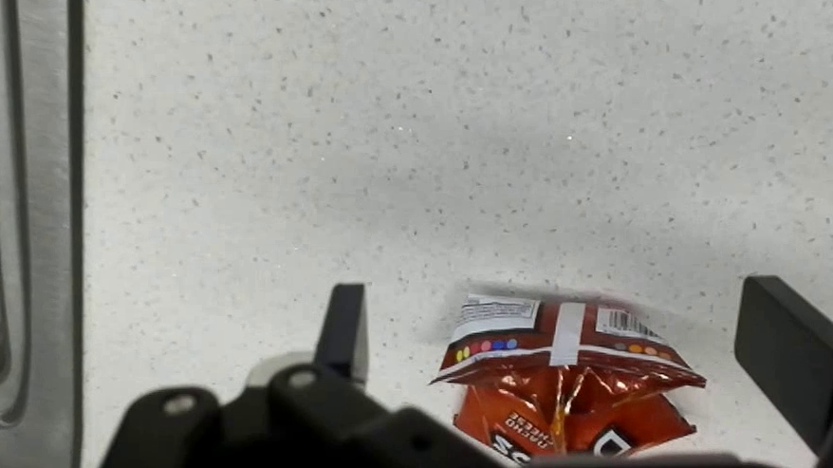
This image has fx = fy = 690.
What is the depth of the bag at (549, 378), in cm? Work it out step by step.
Physical span ≈ 11.2 cm
Opposite edges: (438, 370), (677, 388)
Apparent span = sqrt((677 - 438)^2 + (388 - 370)^2) = 240 px
Distance from the camera = focal length * physical span / apparent span = 690 * 11.2 / 240 = 32.2 cm
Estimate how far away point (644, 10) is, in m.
0.286
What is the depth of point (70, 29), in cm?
31.3
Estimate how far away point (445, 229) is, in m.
0.353
